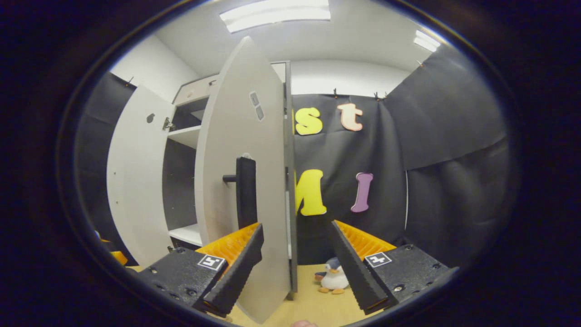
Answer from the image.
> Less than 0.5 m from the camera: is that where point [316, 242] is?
no
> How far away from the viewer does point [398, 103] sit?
77.7 cm.
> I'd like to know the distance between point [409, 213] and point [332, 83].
145.7 cm or so.
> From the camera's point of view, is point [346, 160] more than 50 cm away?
yes
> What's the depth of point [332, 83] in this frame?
It's roughly 117.9 cm from the lens.
